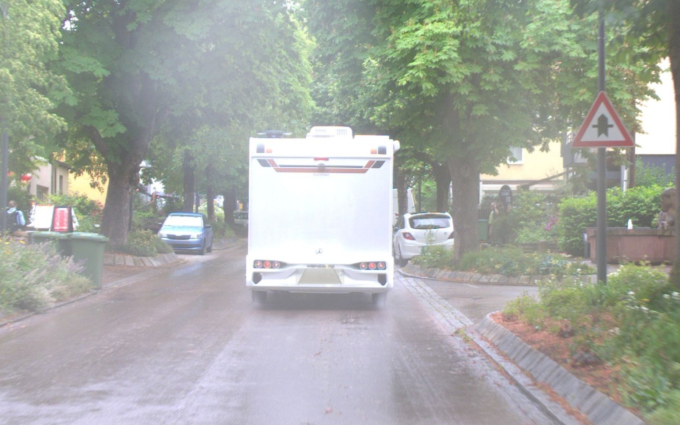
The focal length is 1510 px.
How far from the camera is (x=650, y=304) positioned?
48.6 feet

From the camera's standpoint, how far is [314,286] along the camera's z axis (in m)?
22.4

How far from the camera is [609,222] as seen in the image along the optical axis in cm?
4298

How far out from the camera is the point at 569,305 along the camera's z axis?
713 inches

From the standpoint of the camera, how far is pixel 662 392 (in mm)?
10168

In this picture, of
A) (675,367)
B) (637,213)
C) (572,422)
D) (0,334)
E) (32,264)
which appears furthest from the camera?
(637,213)

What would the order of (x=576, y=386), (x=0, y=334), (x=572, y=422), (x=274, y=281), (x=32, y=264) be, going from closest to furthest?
(x=572, y=422) < (x=576, y=386) < (x=0, y=334) < (x=274, y=281) < (x=32, y=264)

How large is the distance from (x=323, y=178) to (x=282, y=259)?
1.35 meters

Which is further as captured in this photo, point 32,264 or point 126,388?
point 32,264

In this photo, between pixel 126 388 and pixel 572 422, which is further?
pixel 126 388

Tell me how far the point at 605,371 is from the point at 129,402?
153 inches

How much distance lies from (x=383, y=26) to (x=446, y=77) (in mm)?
5498

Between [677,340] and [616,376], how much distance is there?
6.71 ft

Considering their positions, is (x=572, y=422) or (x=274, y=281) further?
(x=274, y=281)

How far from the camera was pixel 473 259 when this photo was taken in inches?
1328

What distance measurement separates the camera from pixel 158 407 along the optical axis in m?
11.5

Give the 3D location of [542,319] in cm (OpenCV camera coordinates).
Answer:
(226, 118, 1671)

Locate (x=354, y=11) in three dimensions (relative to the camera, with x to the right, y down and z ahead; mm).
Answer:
(314, -4404, 33237)

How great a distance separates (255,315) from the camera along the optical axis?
21.4m

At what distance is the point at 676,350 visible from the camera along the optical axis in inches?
399

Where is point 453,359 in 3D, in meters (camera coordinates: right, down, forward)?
(1.16, 1.50, 15.43)

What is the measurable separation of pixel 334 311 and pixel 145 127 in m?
19.3

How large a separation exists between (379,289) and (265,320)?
2460 millimetres
